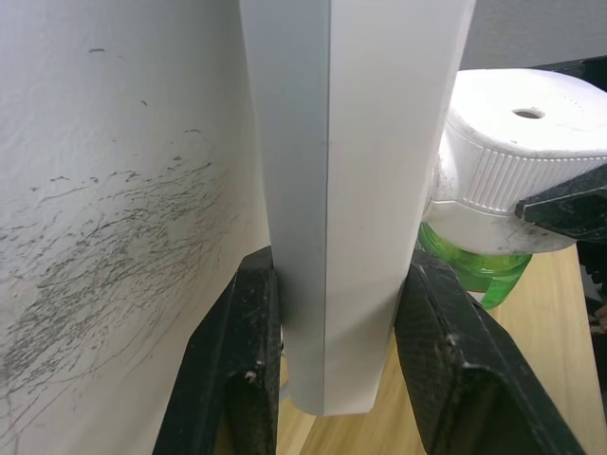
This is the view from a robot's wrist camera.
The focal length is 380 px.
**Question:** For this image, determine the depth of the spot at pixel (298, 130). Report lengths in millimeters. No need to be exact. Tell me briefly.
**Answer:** Estimated at 61mm.

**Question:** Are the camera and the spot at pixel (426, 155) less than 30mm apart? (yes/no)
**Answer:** No

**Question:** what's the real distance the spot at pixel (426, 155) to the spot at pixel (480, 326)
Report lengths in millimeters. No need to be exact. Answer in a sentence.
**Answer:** The distance is about 31mm.

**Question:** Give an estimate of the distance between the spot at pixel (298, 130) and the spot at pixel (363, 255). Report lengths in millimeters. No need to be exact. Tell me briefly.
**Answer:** About 27mm.

